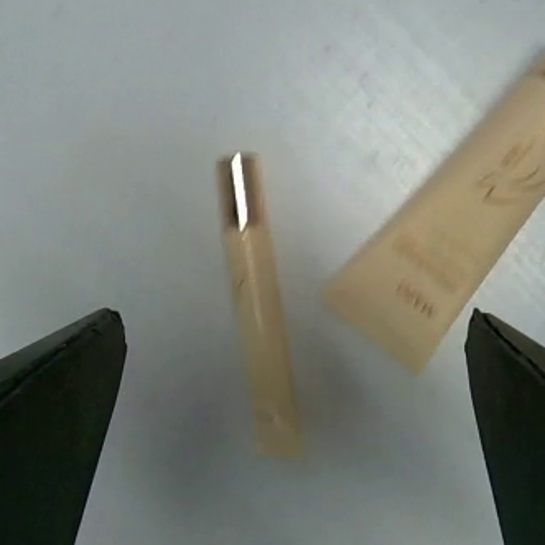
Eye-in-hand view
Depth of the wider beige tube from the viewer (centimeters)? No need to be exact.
~25 centimeters

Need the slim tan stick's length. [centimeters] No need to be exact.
~12 centimeters

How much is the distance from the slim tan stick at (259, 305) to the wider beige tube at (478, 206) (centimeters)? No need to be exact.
~9 centimeters

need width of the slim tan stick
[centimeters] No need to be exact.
~2 centimeters

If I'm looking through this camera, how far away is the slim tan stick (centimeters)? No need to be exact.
~26 centimeters

